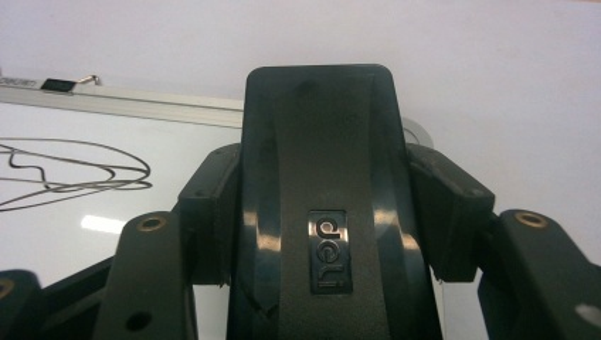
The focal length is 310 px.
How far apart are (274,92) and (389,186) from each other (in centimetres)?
4.5

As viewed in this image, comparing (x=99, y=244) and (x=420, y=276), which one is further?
(x=99, y=244)

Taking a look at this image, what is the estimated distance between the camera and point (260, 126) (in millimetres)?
92

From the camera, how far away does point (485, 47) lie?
20.4 centimetres

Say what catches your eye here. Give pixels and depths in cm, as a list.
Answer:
- black eraser (322,206): 7.9 cm

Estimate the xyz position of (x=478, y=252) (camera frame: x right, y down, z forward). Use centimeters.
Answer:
(4.2, 1.9, 7.2)

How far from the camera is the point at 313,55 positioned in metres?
0.201

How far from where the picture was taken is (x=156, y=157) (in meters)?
0.154

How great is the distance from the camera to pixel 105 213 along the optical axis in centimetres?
14.0

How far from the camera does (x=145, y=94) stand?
0.562ft

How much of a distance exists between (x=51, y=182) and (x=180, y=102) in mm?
73

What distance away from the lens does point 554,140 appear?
16.6cm

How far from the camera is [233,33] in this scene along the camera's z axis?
21.3 cm

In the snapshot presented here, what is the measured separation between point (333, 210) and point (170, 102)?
13.0 cm

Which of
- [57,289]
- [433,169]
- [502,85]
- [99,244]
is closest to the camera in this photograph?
[57,289]

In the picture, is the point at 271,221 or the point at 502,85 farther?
the point at 502,85

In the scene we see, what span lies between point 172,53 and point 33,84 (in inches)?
3.08

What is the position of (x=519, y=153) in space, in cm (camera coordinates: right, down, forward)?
(11.7, -0.8, 16.2)
